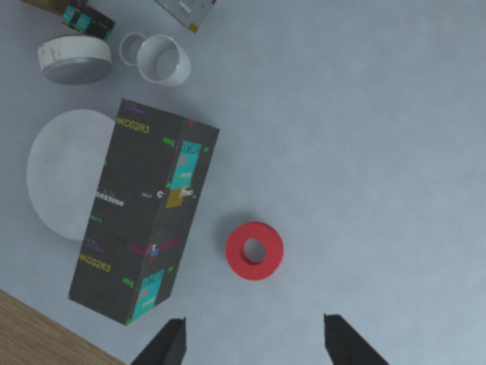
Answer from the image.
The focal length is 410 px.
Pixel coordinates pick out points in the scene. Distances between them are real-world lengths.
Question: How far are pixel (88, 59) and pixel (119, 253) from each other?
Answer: 23.3 cm

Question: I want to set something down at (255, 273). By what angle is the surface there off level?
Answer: 0 degrees

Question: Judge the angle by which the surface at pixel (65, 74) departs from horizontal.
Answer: 90 degrees

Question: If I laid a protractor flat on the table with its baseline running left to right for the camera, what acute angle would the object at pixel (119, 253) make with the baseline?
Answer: 72 degrees

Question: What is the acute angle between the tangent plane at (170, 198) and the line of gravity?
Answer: 0 degrees

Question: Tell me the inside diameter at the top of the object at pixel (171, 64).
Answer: 5.4 cm

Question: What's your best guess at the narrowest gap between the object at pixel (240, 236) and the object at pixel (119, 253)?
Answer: 5.6 cm

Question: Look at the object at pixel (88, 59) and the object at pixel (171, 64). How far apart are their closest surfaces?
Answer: 4.1 cm

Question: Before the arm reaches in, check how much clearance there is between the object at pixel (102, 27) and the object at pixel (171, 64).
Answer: 7.7 cm

